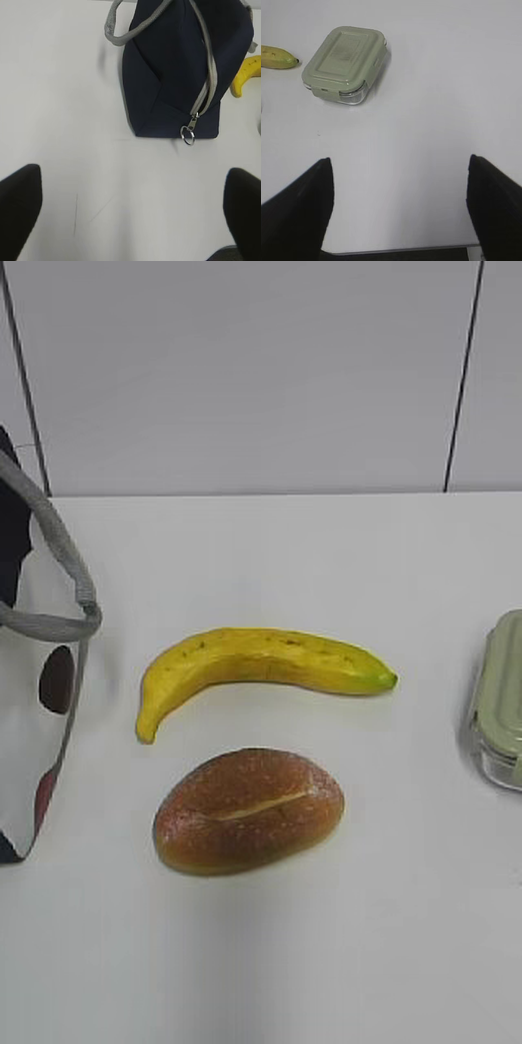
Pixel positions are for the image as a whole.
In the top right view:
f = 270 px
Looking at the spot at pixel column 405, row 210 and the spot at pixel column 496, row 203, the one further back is the spot at pixel column 405, row 210.
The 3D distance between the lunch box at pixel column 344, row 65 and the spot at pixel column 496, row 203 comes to 355 mm.
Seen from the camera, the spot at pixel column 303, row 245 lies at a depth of 89 mm.
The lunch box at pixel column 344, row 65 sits 405 mm from the camera.
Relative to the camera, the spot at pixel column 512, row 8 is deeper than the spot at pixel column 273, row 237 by 458 mm.
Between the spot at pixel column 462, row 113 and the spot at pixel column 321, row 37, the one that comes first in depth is the spot at pixel column 462, row 113.
